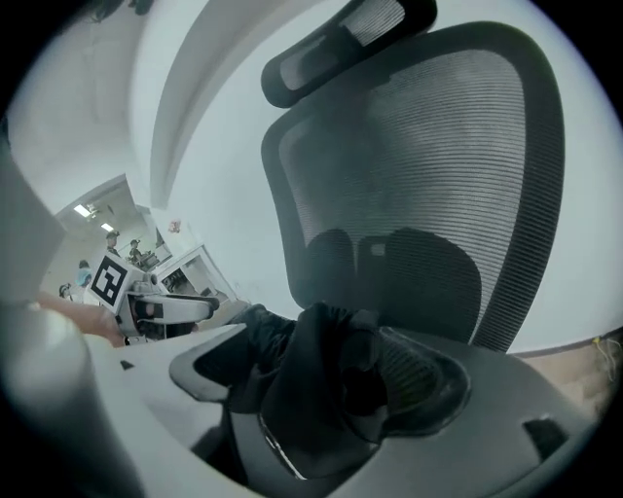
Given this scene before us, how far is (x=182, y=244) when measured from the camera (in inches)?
42.83

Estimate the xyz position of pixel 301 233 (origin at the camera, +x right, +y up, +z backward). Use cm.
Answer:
(-2.4, 3.9, -32.3)

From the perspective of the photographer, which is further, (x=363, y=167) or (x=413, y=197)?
(x=363, y=167)

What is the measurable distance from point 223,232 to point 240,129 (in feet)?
1.884

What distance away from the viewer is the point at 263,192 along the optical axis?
0.475m

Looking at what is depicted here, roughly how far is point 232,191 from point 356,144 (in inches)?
21.83

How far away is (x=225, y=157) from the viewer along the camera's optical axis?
0.475 m

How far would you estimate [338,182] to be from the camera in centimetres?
23.3

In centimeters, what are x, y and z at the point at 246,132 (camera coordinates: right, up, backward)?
(-21.2, 38.5, -37.7)

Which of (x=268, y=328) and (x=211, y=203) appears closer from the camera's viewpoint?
(x=268, y=328)

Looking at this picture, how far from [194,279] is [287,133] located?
225.4 centimetres

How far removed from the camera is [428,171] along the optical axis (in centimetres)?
13.3

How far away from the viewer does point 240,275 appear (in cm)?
97.5

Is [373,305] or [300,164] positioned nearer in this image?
[373,305]

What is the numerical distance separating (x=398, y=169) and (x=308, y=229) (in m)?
0.198

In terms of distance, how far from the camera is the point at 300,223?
321mm

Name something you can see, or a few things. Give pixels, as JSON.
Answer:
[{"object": "bag", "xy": [312, 399]}]

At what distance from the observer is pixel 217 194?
2.043 feet
